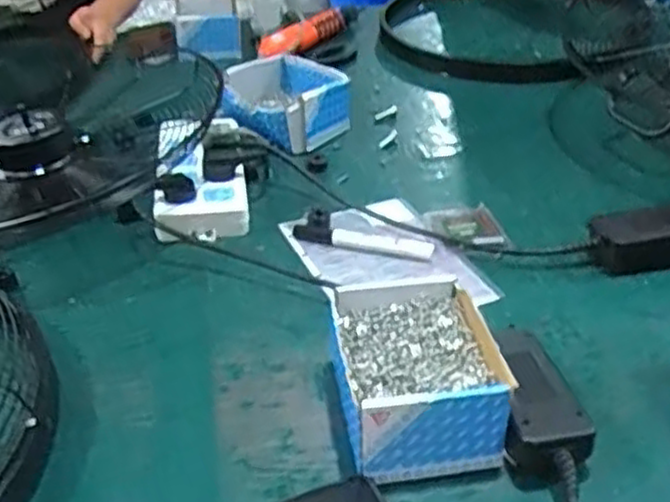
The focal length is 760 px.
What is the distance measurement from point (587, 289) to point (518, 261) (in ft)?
0.23

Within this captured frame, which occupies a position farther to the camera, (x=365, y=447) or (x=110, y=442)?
(x=110, y=442)

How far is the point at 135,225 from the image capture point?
0.82 m

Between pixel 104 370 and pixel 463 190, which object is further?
pixel 463 190

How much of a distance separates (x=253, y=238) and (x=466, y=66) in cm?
59.9

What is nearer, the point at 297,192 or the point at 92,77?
the point at 297,192

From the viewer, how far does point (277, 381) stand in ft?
2.01

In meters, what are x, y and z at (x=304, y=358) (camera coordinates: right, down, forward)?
(-0.025, 0.090, 0.635)

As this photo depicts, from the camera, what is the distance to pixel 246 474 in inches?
20.80

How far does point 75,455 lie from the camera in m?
0.58

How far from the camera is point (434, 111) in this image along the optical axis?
1.11 metres

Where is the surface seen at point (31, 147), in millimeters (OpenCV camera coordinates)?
(-351, -120, 873)

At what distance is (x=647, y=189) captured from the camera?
0.90m

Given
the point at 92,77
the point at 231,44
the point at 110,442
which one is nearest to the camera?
the point at 110,442

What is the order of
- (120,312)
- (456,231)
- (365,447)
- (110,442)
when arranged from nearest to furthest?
(365,447)
(110,442)
(120,312)
(456,231)

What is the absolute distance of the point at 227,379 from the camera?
2.011 feet

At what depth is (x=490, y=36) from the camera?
1.48 meters

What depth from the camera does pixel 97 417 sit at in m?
0.61

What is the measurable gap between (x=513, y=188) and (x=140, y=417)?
0.52 m

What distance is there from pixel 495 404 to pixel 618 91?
58.1 centimetres

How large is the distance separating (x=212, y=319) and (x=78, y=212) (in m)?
0.22

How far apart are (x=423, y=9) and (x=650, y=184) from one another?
0.77 metres

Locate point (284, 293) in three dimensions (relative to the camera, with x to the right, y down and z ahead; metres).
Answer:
(-0.047, 0.040, 0.709)
